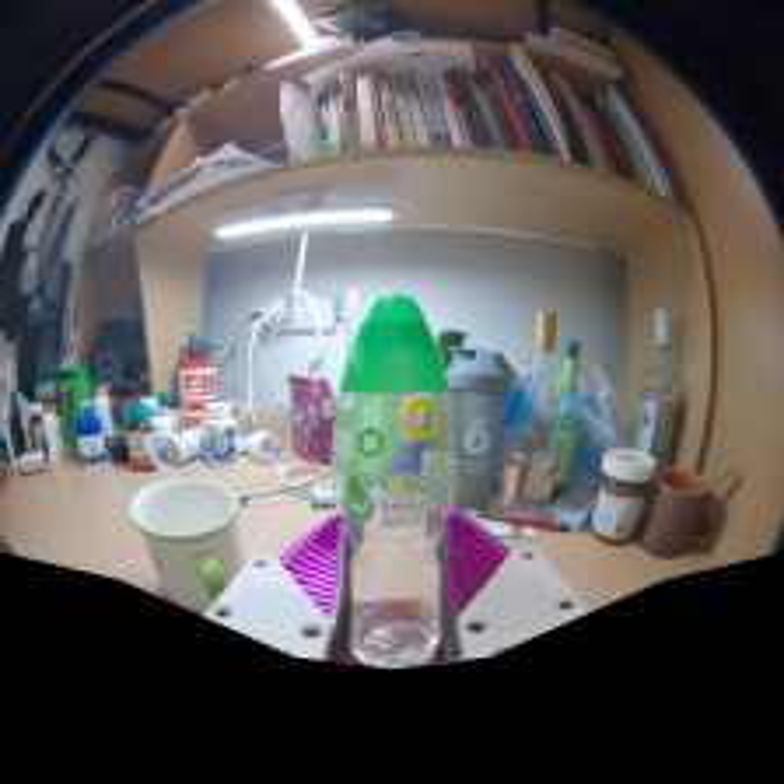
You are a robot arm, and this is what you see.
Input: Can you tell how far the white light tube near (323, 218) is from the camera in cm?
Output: 39.4
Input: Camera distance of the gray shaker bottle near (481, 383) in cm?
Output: 36.3
